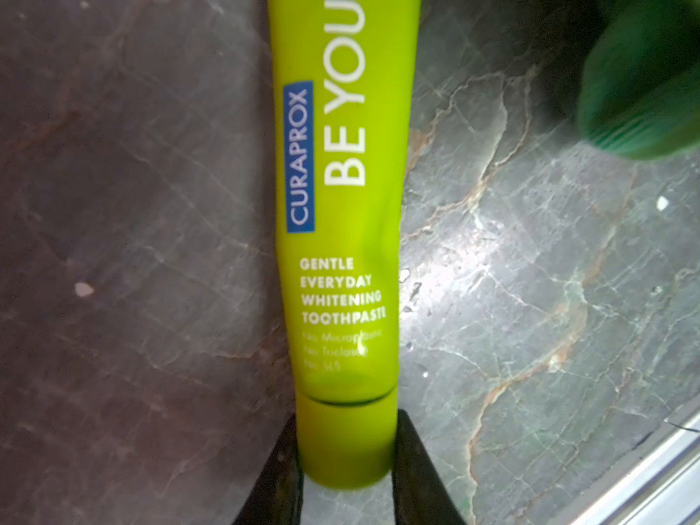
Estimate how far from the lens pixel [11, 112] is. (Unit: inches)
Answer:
3.0
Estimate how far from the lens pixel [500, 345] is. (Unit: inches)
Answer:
4.2
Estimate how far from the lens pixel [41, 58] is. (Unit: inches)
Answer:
2.9
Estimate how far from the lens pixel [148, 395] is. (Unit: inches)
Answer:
3.6
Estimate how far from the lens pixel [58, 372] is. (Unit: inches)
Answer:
3.4
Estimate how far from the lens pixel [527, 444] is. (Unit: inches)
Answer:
4.5
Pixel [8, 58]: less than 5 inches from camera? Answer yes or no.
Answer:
Yes.
